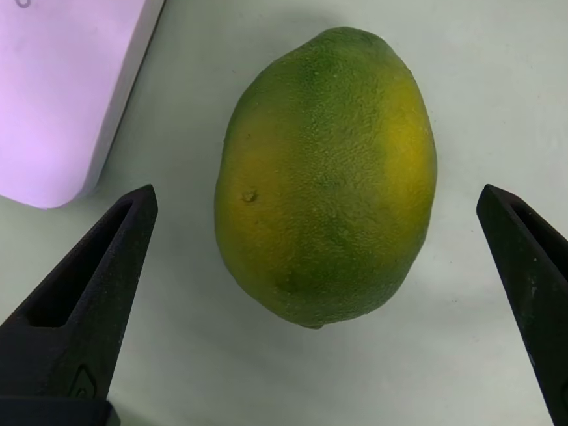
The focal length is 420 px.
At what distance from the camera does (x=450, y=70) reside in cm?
16.0

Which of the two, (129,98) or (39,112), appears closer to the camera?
(39,112)

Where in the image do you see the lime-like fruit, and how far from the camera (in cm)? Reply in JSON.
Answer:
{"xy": [325, 175], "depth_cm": 9.6}

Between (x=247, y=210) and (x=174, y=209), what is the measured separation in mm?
62

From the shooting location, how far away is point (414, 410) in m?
0.168

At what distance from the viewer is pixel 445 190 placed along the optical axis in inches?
6.42

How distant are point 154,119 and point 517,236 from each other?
0.122 metres

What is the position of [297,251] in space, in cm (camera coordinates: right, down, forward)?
(0.3, 0.9, 9.8)

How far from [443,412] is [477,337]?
33mm

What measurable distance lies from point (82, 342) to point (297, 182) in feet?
0.177

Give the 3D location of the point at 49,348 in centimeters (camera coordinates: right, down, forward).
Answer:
(-3.8, 2.2, 6.7)

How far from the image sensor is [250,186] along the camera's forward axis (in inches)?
4.02

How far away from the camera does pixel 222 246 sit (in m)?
0.115

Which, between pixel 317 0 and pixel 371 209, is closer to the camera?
pixel 371 209

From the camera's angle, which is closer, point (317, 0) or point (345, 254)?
point (345, 254)

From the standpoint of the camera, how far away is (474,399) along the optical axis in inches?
6.67

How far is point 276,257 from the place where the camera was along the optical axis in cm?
10.1

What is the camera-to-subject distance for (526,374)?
0.170m
